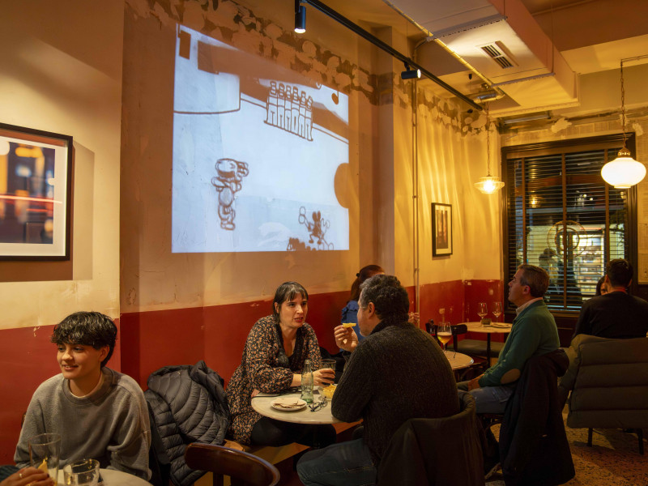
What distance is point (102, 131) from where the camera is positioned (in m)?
2.65

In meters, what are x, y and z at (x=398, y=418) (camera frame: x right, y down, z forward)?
(0.29, 0.69, 1.93)

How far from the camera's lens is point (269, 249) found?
393 centimetres

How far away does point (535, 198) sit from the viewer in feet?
22.4

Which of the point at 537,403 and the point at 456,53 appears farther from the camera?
the point at 456,53

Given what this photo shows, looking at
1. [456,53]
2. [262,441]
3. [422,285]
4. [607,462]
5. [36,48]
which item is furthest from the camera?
[422,285]

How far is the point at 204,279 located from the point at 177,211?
1.67ft

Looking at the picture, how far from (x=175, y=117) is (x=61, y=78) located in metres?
0.84

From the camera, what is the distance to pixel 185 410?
8.91 ft

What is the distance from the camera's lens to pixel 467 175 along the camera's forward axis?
23.0ft

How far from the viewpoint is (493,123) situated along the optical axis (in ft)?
22.9

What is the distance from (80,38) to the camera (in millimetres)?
2556

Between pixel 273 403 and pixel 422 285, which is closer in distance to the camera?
pixel 273 403

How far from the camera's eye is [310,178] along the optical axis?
4.37m

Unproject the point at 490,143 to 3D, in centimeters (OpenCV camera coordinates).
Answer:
(236, -140, 695)

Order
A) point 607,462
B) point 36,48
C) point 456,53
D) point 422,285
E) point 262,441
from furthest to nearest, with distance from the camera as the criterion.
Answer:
1. point 422,285
2. point 456,53
3. point 607,462
4. point 262,441
5. point 36,48

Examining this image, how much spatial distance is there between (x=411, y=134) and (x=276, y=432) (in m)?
3.79

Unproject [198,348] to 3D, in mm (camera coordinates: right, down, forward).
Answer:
(-842, 707, 3315)

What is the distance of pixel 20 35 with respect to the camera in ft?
7.70

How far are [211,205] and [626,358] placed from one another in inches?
126

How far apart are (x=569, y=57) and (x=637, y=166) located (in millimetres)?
1338

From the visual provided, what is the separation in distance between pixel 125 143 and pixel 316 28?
233 centimetres

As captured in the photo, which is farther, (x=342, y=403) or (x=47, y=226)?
(x=47, y=226)
